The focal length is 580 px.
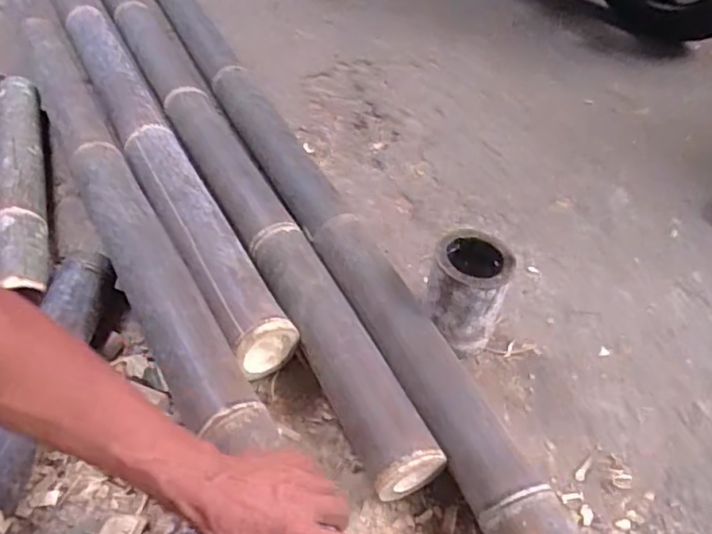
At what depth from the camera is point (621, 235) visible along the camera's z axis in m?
0.969

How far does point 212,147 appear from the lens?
3.152 feet

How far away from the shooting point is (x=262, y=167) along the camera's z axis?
97.0 centimetres

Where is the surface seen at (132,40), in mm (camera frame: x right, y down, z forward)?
(-467, -476, 1230)

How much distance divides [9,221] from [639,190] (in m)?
0.996

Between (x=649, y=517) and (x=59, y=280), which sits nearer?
(x=649, y=517)

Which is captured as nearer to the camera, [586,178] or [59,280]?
[59,280]

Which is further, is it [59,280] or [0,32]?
[0,32]

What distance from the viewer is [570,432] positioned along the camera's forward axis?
0.701 meters

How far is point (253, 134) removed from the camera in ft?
3.311

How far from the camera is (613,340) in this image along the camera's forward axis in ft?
2.595

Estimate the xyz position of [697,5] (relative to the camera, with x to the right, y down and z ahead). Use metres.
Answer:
(0.804, -0.617, 1.367)

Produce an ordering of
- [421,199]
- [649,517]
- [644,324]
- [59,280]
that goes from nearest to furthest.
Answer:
[649,517]
[59,280]
[644,324]
[421,199]

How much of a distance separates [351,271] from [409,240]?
0.576ft

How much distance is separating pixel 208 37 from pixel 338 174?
17.12 inches

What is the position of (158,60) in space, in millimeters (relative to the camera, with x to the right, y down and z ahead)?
(-389, -407, 1156)

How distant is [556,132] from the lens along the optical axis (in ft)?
4.083

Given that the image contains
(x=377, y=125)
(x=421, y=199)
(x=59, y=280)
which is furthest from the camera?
(x=377, y=125)

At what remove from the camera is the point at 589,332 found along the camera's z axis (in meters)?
0.798

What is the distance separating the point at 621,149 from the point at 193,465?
3.687ft

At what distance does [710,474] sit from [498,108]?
816mm

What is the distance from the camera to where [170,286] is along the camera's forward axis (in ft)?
2.295

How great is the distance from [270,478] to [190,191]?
1.620 ft
